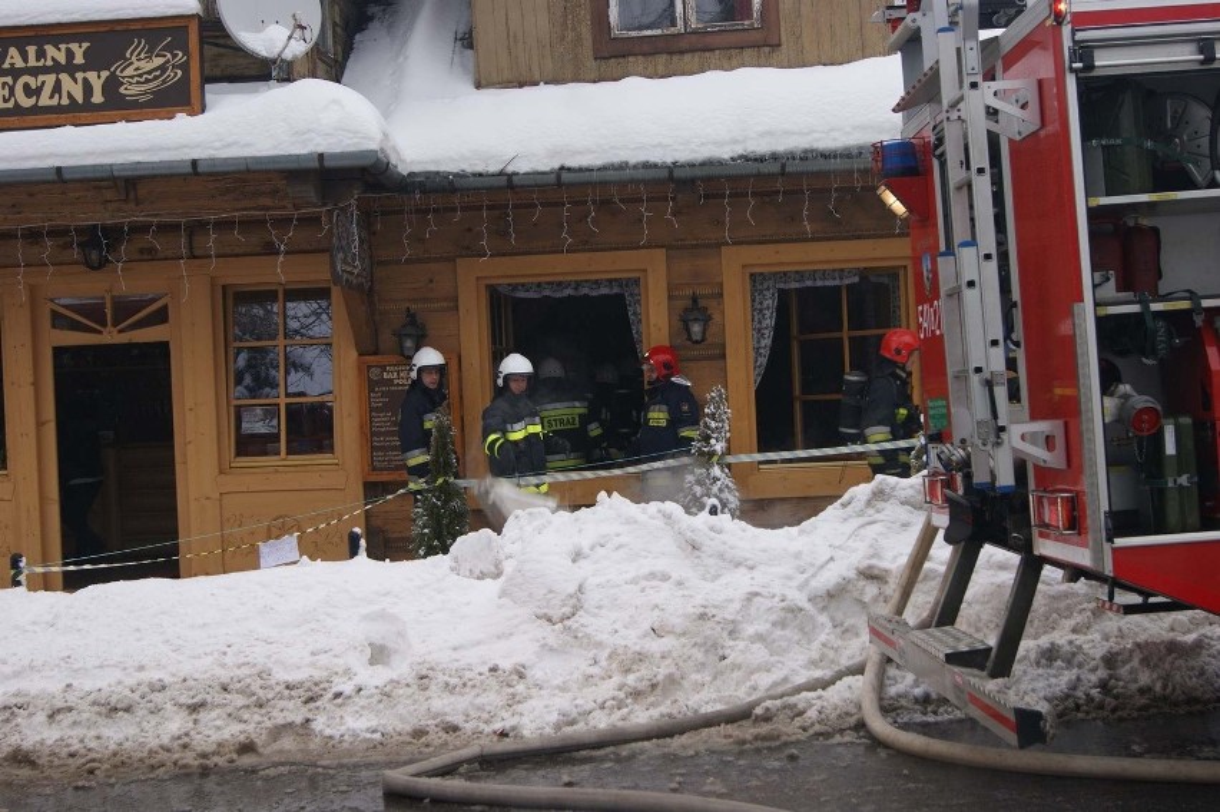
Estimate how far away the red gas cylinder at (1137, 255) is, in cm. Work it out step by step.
Edge pixels: (1141, 223), (1137, 294)
True size ≈ 25.7 cm
Size in pixels = sqrt((1141 - 1137)^2 + (294 - 223)^2) = 71 px
Focal length ≈ 1380 px
Distance = focal length * true size / size in pixels = 1380 * 25.7 / 71 = 499.5 cm
